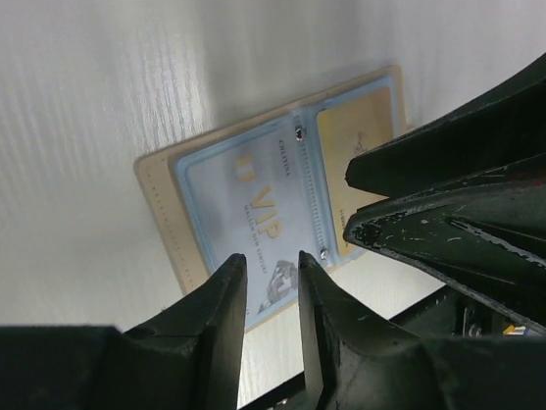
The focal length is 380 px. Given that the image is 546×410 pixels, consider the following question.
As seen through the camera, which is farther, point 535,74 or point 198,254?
point 198,254

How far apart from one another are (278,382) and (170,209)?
0.135 meters

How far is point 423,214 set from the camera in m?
0.128

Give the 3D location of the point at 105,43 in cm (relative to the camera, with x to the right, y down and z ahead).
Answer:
(-6.0, -5.8, 13.7)

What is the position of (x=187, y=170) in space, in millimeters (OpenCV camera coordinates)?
(-37, -15, 166)

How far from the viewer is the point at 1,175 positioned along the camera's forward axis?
0.422 feet

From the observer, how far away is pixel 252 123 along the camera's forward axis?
0.177 metres

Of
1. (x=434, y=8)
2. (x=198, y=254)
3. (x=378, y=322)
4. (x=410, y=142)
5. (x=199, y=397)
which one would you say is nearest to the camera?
(x=199, y=397)

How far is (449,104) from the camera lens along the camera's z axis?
258 mm

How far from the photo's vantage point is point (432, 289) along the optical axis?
30.7 centimetres

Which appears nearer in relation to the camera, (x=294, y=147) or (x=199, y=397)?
(x=199, y=397)

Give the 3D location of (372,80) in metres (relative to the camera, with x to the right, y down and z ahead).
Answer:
(0.055, -0.069, 0.214)

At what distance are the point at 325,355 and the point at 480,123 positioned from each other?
11.7 cm

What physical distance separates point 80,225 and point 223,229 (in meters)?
0.062

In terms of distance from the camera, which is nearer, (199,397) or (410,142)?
(199,397)

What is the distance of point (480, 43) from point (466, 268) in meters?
0.194

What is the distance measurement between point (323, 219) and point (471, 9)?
16.9 centimetres

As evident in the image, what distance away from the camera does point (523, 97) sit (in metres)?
0.137

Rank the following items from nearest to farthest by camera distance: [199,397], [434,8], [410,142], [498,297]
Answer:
[199,397] → [498,297] → [410,142] → [434,8]

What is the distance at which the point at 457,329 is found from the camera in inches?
13.17

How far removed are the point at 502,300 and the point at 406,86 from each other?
14.3 cm

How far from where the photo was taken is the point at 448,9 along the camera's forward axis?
9.26 inches

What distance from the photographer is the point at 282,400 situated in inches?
9.35
